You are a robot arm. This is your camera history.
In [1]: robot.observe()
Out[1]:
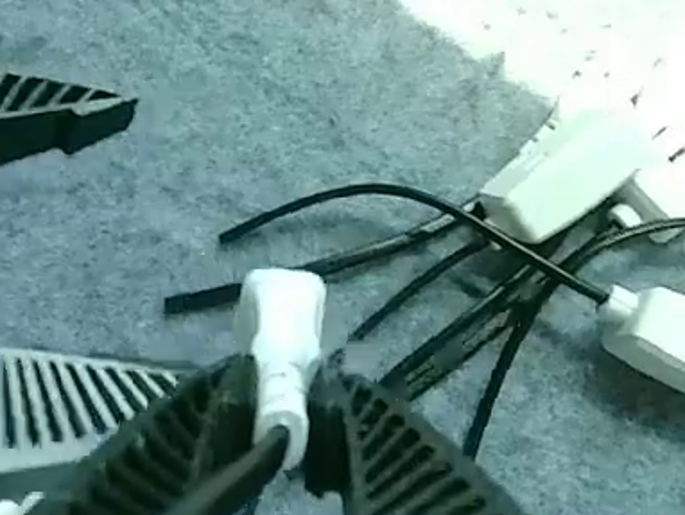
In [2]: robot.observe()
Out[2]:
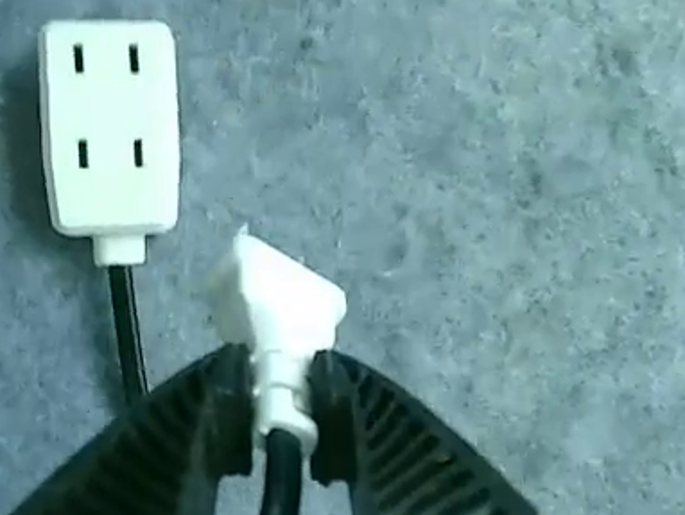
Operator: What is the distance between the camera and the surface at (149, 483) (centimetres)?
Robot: 9.6
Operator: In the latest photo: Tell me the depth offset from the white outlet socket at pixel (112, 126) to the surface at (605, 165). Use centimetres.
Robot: 4.1
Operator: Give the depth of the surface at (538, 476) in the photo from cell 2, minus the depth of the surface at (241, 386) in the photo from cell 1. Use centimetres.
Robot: 9.8
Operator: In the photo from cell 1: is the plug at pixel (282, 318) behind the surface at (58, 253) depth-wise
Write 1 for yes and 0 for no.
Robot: 0
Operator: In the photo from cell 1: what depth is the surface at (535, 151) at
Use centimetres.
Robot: 25.6
